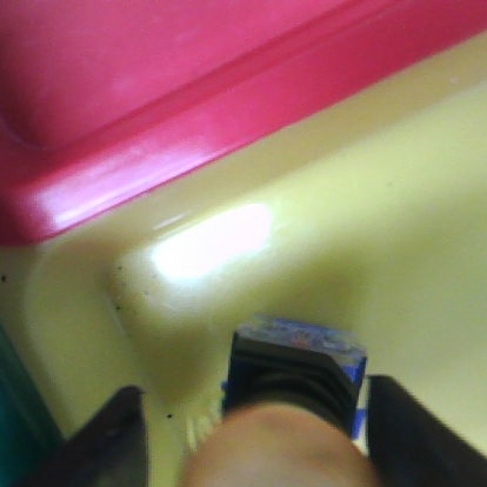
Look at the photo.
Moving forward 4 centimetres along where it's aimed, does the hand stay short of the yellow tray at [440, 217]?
yes
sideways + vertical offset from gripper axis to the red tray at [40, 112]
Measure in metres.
0.065 metres to the left, 0.054 metres up
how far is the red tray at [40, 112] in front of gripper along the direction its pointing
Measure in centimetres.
7.7 centimetres
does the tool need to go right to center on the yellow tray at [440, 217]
yes
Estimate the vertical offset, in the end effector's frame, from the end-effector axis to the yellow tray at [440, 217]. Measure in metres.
0.026 metres up
